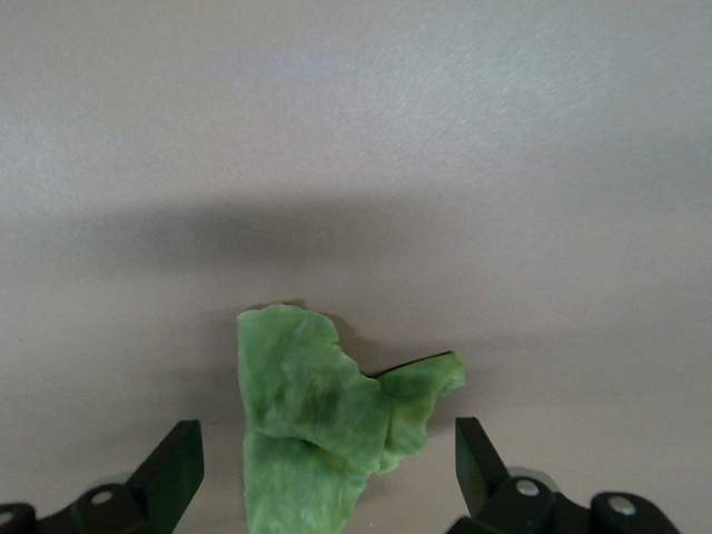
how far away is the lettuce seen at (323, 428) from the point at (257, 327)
approximately 5.4 cm
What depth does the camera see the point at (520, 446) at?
approximately 21.3 cm
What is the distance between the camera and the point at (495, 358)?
approximately 20.2 cm
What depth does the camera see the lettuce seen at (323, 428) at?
approximately 19.4 cm
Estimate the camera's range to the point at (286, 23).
approximately 17.0 cm
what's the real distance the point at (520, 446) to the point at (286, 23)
approximately 22.0 cm
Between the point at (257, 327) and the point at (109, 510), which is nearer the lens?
the point at (109, 510)
